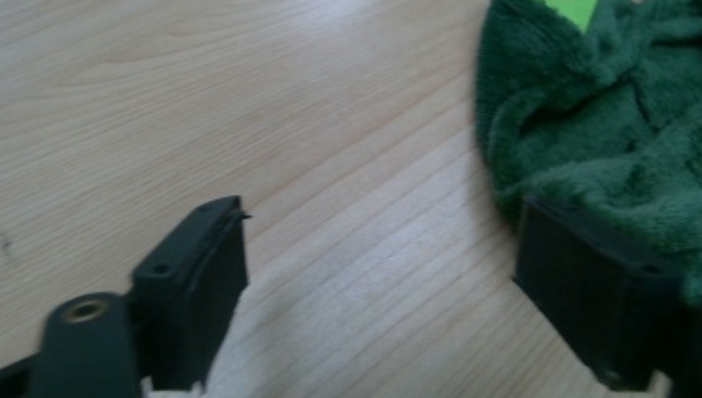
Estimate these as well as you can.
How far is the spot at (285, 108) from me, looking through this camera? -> 16.7 cm
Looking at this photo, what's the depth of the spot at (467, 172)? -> 15.6 cm
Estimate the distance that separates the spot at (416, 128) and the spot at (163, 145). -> 10.4 cm
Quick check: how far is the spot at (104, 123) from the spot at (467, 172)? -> 15.0 cm
